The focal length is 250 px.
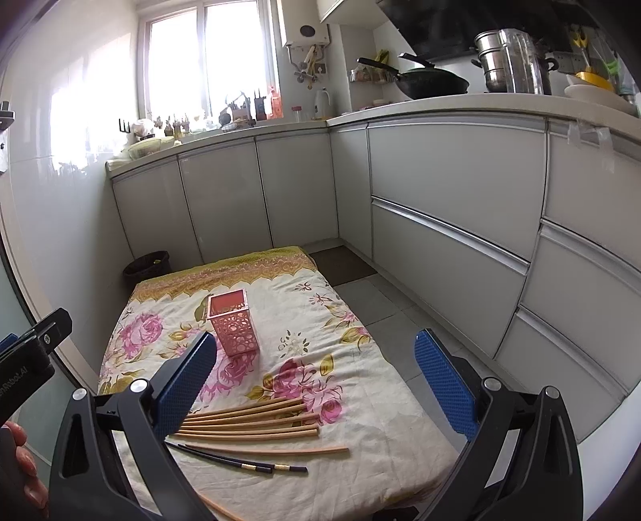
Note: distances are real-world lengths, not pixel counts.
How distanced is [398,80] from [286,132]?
2.023 ft

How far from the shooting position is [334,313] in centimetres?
52.2

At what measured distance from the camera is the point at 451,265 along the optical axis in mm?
674

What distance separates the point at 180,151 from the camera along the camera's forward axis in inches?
38.85

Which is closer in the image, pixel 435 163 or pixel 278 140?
pixel 435 163

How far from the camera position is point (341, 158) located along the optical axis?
1171 mm

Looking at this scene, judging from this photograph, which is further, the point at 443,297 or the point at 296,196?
the point at 296,196

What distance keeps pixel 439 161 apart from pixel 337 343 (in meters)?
0.566

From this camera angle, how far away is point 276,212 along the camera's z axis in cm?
130.5

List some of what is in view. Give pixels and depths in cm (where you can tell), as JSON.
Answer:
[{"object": "floral cloth", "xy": [384, 420], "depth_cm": 28.6}, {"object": "pink perforated square holder", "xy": [233, 322], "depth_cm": 41.1}, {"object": "dark waste bin", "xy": [148, 266]}]

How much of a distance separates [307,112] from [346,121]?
2.496 feet

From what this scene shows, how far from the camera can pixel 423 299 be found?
2.814 feet

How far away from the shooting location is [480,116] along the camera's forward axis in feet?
1.346

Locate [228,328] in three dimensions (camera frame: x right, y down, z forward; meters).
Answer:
(-0.156, 0.114, 0.412)

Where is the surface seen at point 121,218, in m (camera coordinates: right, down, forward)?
(-1.026, -0.247, 0.990)

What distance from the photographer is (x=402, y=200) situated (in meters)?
0.832

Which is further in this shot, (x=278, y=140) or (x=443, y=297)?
(x=278, y=140)

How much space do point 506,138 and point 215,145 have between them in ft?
3.858
